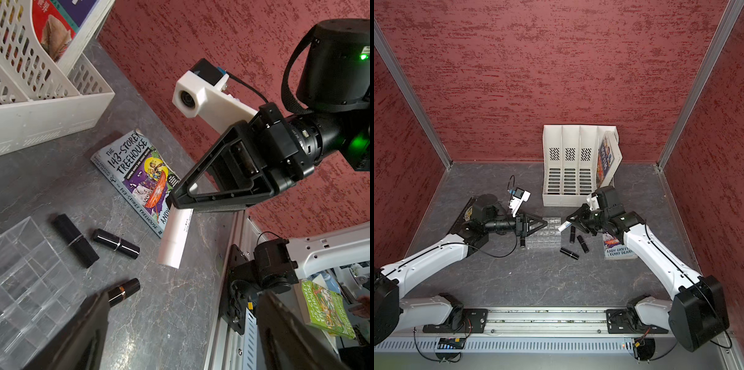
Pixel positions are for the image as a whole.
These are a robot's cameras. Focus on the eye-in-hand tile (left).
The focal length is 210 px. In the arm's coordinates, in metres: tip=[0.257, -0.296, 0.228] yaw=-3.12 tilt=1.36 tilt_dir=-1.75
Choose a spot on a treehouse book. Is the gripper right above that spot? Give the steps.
Treehouse book: pixel (142, 172)
Going straight down, the gripper lands at: (34, 365)
Error right in the picture ≈ 0.057 m
Error up in the picture ≈ 0.289 m
Picture right, in the arm's axes = (cos(yaw), sin(yaw)) = (cos(-3.12), sin(-3.12)) = (-1.000, -0.022)
Picture up, in the arm's axes = (-sin(yaw), cos(yaw)) = (0.022, -1.000)
Move = error right * picture right + error up * picture up = 0.057 * (-1.000, -0.022) + 0.289 * (0.022, -1.000) = (-0.051, -0.290) m
New position = tip + move = (0.257, -0.296) + (-0.051, -0.290) = (0.206, -0.586) m
Length of the move = sqrt((-0.051)^2 + (-0.290)^2) = 0.294 m
Lined up (within 0.02 m)? 0.294 >= 0.02, so no
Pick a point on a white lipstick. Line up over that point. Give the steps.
White lipstick: pixel (176, 237)
Going straight down, the gripper lands at: (34, 365)
Error right in the picture ≈ 0.021 m
Error up in the picture ≈ 0.057 m
Picture right, in the arm's axes = (cos(yaw), sin(yaw)) = (cos(-3.12), sin(-3.12)) = (-1.000, -0.022)
Picture up, in the arm's axes = (-sin(yaw), cos(yaw)) = (0.022, -1.000)
Move = error right * picture right + error up * picture up = 0.021 * (-1.000, -0.022) + 0.057 * (0.022, -1.000) = (-0.020, -0.057) m
New position = tip + move = (0.257, -0.296) + (-0.020, -0.057) = (0.237, -0.353) m
Length of the move = sqrt((-0.020)^2 + (-0.057)^2) = 0.060 m
Lined up to begin with (within 0.02 m)? 0.060 >= 0.02, so no
